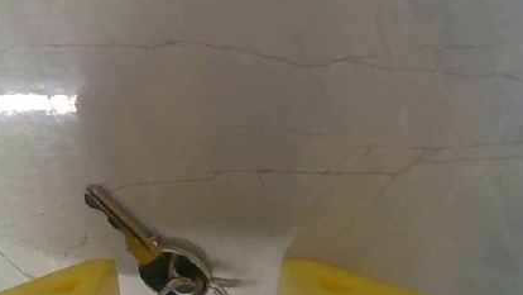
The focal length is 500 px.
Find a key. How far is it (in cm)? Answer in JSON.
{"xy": [140, 243], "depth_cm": 9.1}
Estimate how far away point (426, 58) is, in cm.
6.7
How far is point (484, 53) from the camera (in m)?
0.066
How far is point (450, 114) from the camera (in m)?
0.070
